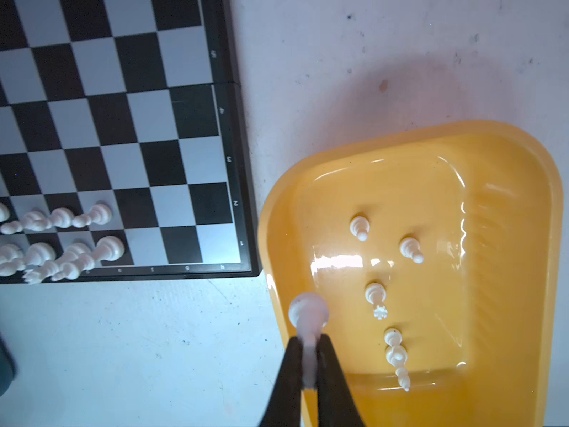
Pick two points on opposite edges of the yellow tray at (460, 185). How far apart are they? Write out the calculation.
Real span ≈ 16.5 cm
Edges: (264, 271), (556, 275)
Apparent span = sqrt((556 - 264)^2 + (275 - 271)^2) = 292 px
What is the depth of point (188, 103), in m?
0.170
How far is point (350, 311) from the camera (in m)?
0.221
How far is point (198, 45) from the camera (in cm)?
16.0
